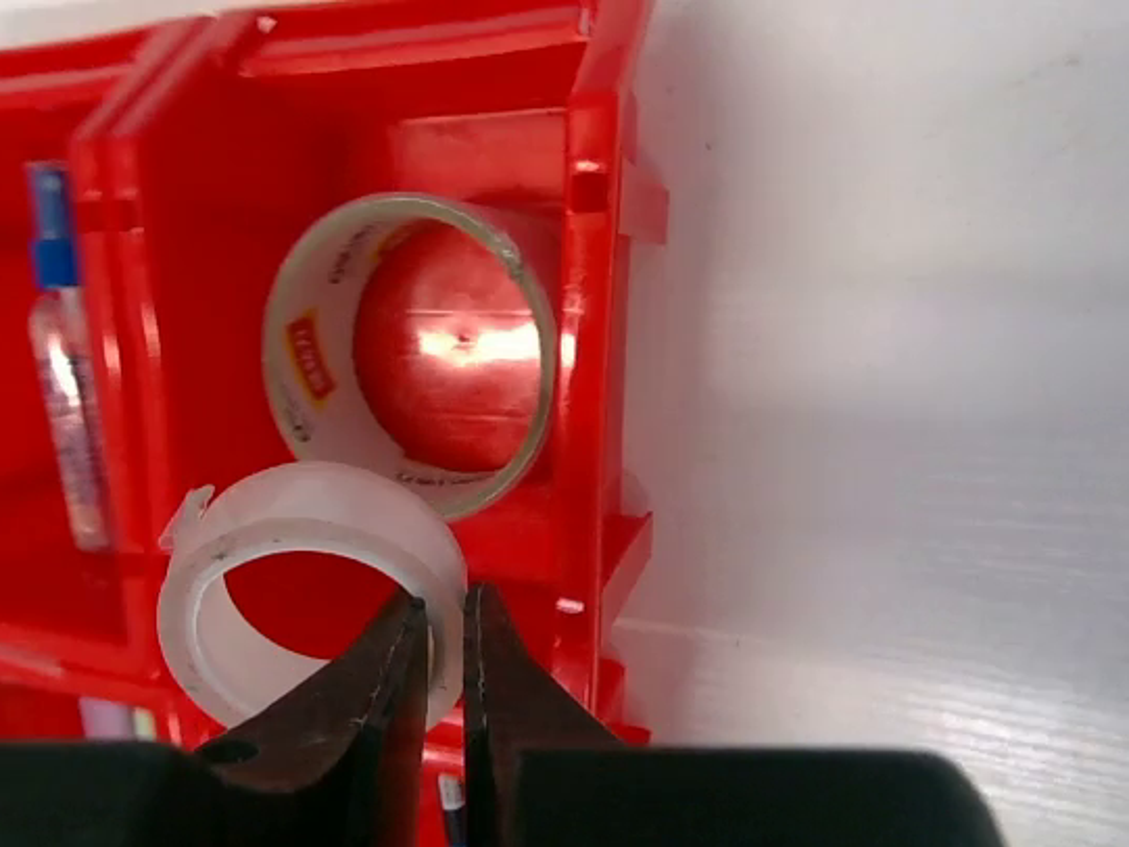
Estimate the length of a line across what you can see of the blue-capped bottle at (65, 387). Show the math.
Actual size ≈ 13.0 cm
Edges: (35, 163), (88, 550)
Size in the image = √((88 − 35)² + (550 − 163)²) = 391 px
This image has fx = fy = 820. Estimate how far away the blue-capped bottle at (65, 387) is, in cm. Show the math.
Depth = focal length × actual size / size in the image = 820 × 13.0 / 391 = 27.3 cm
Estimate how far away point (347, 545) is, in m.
0.131
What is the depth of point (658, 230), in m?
0.213
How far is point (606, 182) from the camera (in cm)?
15.8
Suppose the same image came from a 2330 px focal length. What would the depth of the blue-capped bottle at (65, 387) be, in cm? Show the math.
Depth = focal length × actual size / size in the image = 2330 × 13.0 / 391 = 77.5 cm
